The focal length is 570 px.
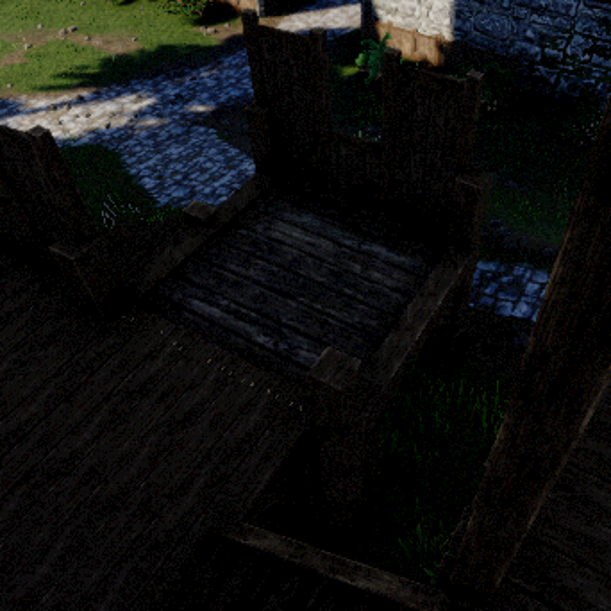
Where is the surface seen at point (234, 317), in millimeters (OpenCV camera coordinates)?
(-733, 118, 6711)

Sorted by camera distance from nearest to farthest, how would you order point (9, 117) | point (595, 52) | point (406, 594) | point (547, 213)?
1. point (406, 594)
2. point (547, 213)
3. point (595, 52)
4. point (9, 117)

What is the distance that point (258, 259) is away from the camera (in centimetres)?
728

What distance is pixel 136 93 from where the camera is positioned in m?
20.1

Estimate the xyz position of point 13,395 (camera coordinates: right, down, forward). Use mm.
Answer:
(-2756, 859, 6193)

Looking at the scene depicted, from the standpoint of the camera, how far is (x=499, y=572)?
9.49 feet

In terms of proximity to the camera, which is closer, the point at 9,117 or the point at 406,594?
the point at 406,594

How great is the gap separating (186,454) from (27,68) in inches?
812

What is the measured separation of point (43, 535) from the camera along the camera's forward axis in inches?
206

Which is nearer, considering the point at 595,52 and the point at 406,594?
the point at 406,594

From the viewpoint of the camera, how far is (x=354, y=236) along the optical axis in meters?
7.41

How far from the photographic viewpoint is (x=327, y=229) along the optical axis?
24.8ft

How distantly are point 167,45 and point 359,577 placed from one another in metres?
22.6

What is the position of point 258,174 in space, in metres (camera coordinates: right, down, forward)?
(-0.60, -1.88, 8.29)

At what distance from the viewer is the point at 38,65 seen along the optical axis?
21.8 m

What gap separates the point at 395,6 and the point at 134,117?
9.84m

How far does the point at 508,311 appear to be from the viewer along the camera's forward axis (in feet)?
31.7

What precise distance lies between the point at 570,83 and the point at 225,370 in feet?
57.1

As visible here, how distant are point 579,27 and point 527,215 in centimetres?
796

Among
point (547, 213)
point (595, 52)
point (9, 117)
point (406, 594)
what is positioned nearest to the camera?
point (406, 594)

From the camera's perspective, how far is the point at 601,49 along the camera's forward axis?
54.4ft

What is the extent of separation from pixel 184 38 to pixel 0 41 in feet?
21.8

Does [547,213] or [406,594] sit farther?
[547,213]
